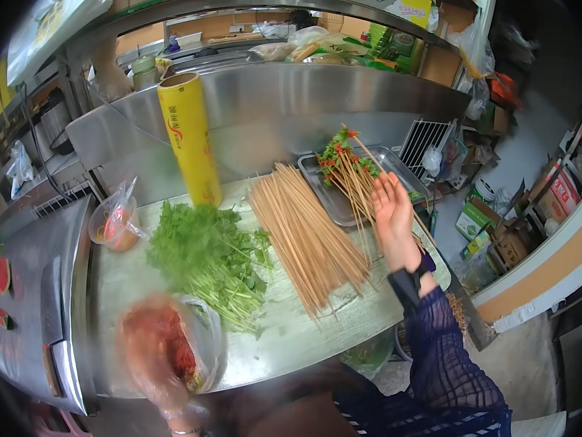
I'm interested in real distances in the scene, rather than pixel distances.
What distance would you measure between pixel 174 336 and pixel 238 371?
140 mm

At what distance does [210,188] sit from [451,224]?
208.5 cm

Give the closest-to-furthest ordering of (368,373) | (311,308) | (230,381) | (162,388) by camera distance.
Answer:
(162,388)
(230,381)
(311,308)
(368,373)

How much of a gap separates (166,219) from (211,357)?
1.121 ft

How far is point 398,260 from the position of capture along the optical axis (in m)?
0.347

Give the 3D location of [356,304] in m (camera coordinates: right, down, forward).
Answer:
(0.146, 0.194, 0.462)

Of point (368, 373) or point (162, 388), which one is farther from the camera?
point (368, 373)

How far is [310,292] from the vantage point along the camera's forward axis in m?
0.474

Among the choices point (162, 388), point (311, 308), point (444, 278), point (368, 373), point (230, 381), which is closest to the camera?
point (162, 388)

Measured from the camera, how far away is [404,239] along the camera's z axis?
35.0cm

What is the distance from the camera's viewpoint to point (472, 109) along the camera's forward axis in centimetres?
92.0

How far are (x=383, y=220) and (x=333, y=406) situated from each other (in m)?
0.336

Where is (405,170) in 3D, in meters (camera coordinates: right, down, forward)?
(0.423, -0.179, 0.735)

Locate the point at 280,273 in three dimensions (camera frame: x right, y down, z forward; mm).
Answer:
(-24, 124, 492)

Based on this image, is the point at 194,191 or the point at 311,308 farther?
the point at 194,191

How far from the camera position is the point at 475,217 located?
56.54 inches

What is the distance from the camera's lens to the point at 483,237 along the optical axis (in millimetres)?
1242

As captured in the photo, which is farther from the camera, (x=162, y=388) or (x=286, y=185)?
(x=286, y=185)

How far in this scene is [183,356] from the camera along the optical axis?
329 mm

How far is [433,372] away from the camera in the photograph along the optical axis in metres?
0.195

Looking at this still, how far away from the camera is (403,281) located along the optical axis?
309 mm

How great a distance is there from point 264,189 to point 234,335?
0.404 metres

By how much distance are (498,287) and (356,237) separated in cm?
101.8
